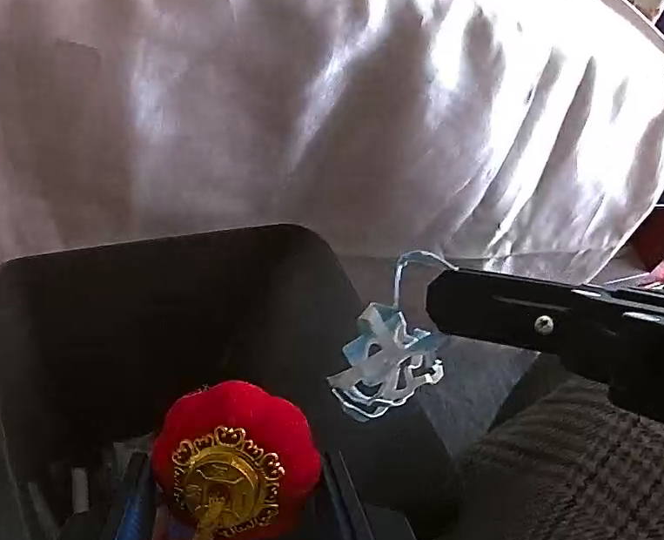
How far is the dark grey trash bin at column 29, row 329 from where the picture was taken (millimeters)? Don't guess: give "N/A" if it isn't shown. 248 millimetres
Any red plush ornament in view? yes
Of pixel column 365, row 506 and pixel column 93, row 134, is the latter farther from the camera? yes
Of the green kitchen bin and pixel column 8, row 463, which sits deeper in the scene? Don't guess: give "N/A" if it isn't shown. N/A
Give a pixel on a pale pink duvet, and its distance along the optical axis in millimeters. Don't guess: give "N/A" if it isn't shown. column 62, row 103, 166 millimetres
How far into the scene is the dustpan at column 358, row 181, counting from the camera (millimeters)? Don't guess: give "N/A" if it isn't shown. N/A
Judging from the image, how far is pixel column 224, row 209 from pixel column 13, row 318 (millimeters)? 119 millimetres
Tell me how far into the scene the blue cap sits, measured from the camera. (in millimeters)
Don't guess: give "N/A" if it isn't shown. N/A
